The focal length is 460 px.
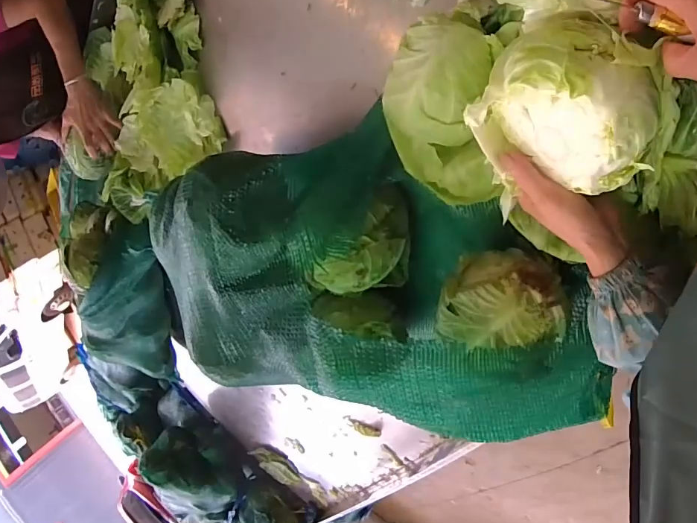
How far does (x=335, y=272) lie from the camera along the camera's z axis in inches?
21.22

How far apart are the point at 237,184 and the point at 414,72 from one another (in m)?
0.22

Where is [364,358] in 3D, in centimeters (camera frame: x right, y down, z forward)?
(1.4, 9.9, 46.7)

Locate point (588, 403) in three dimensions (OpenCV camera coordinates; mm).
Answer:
(251, 165, 440)

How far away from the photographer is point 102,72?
1022 mm

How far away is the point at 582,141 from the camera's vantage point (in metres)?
0.30

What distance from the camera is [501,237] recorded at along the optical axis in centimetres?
56.6

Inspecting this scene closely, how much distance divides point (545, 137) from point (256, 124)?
1.805 ft

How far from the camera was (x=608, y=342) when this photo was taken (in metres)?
0.36

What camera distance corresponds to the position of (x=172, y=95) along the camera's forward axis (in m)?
0.80

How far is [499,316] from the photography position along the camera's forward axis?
1.475 feet

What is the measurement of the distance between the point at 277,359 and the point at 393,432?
1.557ft

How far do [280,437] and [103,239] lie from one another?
714mm

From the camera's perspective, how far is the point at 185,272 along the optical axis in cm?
58.2

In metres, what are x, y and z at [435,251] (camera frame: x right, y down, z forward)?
(0.121, -0.014, 0.632)

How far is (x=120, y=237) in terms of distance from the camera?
1.02 metres
